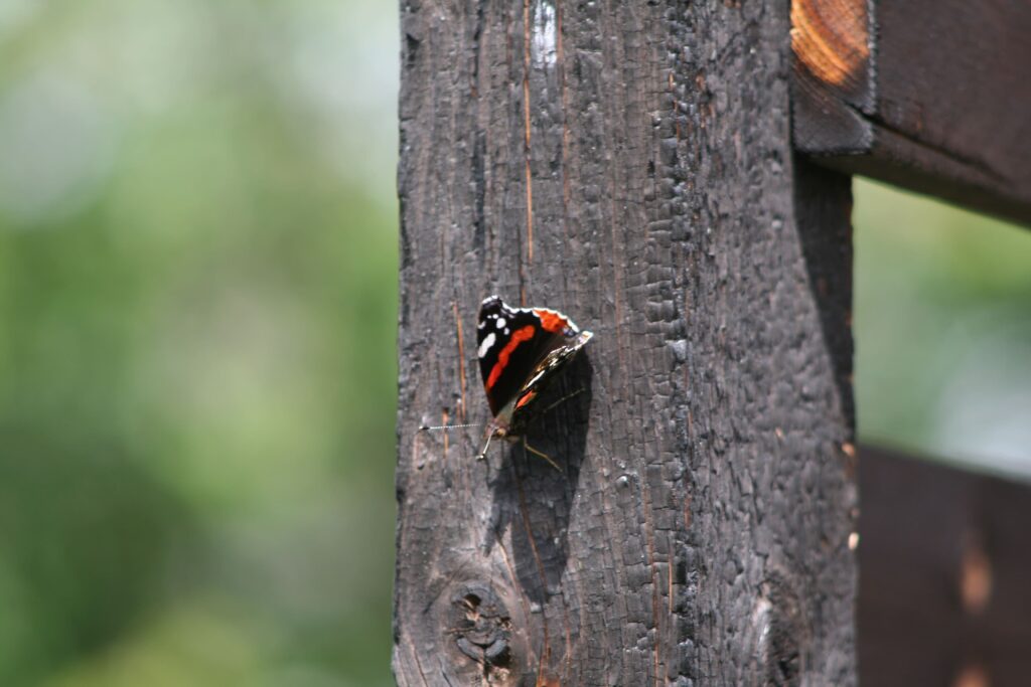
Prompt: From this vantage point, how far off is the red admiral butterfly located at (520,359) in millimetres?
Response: It's about 373mm away.

